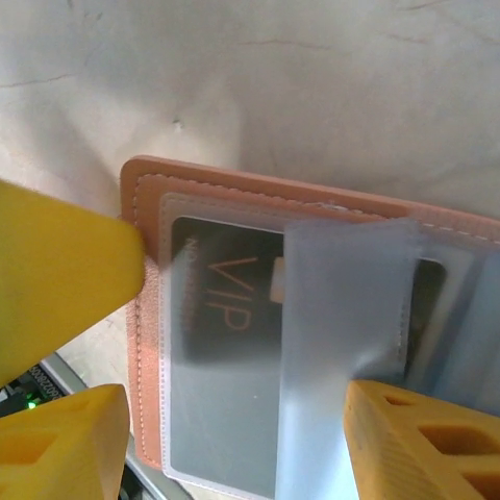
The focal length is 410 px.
In the wrist-mounted camera's frame, is an up or a down shift needed to point at the card holder at (213, 179)?
Nudge it up.
The card holder at (213, 179) — how far ahead of the fingertips along the approach axis?
Around 15 mm to go.
How far must I translate sideways so my jaws align with the card holder at (213, 179)?
That's 5 mm to the left.
